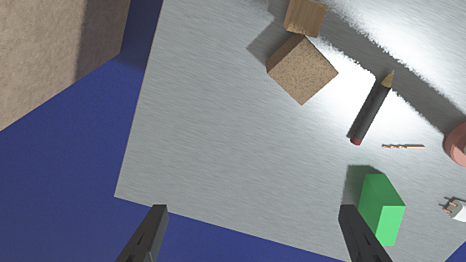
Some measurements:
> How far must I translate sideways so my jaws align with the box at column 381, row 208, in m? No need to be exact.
right: 0.22 metres
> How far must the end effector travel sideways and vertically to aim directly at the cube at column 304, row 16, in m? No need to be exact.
right: 0.07 metres, up: 0.02 metres
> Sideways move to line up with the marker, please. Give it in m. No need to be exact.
right: 0.20 metres
